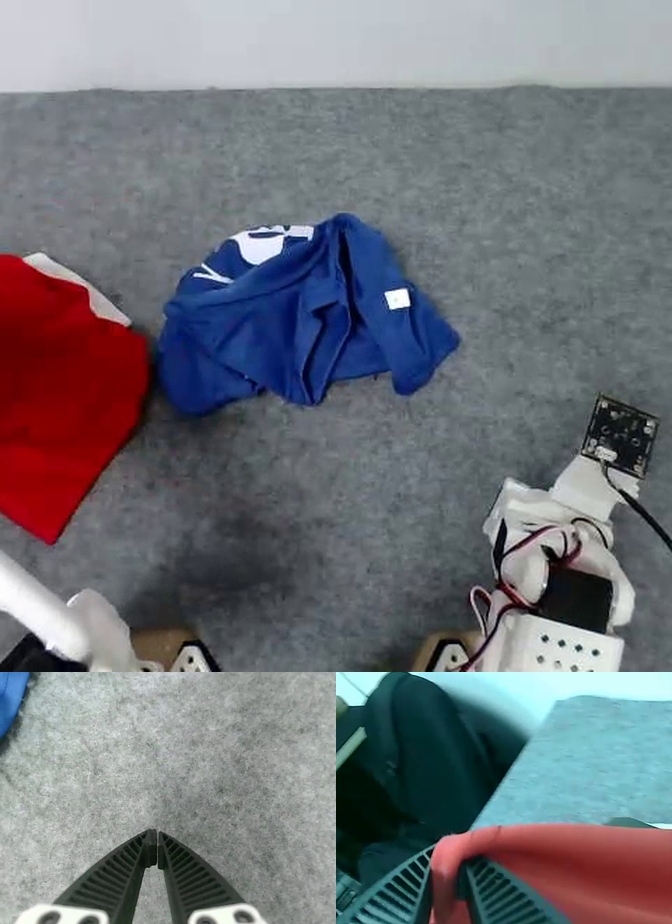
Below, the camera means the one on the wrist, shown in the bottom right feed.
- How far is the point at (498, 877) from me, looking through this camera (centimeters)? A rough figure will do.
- 11 cm
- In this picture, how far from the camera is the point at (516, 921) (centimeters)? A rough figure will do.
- 9 cm
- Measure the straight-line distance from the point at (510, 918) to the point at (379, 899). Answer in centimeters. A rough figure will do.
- 4 cm
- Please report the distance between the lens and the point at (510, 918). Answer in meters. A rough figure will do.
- 0.09 m
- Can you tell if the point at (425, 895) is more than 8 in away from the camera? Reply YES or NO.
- NO
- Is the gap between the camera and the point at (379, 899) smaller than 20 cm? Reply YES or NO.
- YES
